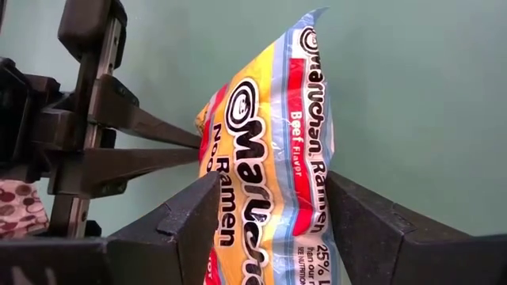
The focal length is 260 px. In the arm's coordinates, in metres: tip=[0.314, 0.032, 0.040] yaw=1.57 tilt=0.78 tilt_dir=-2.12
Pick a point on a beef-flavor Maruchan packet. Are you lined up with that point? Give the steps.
Beef-flavor Maruchan packet: pixel (272, 158)
Where the gripper would land, going straight down: (277, 186)
Offset right in the image ≈ 0.005 m
Offset up in the image ≈ 0.012 m
Image right, in the arm's axes = (cos(yaw), sin(yaw)) = (cos(1.57), sin(1.57)) = (0.001, 1.000)
Image up, in the arm's axes = (-sin(yaw), cos(yaw)) = (-1.000, 0.001)
Move = offset right × image right + offset up × image up = 0.005 × (0.001, 1.000) + 0.012 × (-1.000, 0.001) = (-0.012, 0.005) m
New position = tip + move = (0.314, 0.032) + (-0.012, 0.005) = (0.302, 0.037) m
Length of the move = √((-0.012)² + 0.005²) = 0.013 m
Lined up (within 0.02 m)? 0.013 < 0.02, so yes
